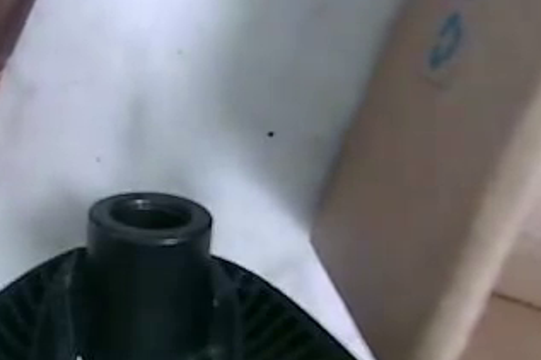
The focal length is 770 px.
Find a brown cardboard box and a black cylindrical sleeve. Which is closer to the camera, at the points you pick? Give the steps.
Brown cardboard box: pixel (506, 57), depth ~ 9.0 cm
Black cylindrical sleeve: pixel (142, 348), depth ~ 12.0 cm
Compare the depths: 9.0 < 12.0
Closer: brown cardboard box
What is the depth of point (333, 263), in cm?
12.0
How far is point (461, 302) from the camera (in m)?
0.084
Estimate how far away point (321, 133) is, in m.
0.133
